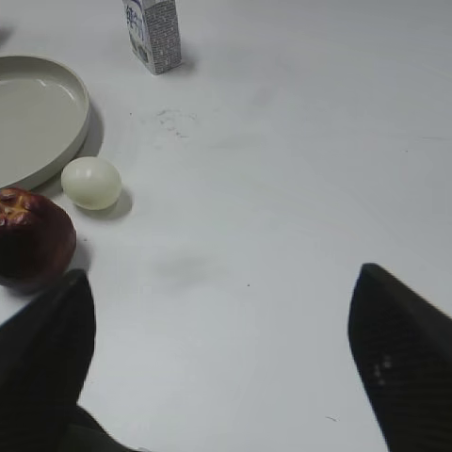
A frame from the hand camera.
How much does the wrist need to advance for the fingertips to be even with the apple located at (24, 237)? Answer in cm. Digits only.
17.9

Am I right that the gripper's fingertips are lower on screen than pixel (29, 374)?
nope

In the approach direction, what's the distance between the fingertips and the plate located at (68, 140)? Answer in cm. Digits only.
34.2

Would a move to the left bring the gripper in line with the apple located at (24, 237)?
yep

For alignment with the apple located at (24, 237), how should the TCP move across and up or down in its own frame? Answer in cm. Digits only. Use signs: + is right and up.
(-13.0, -7.3)

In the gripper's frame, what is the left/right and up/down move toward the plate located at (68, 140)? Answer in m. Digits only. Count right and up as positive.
(-0.145, -0.053)

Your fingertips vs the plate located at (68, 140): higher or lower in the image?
lower

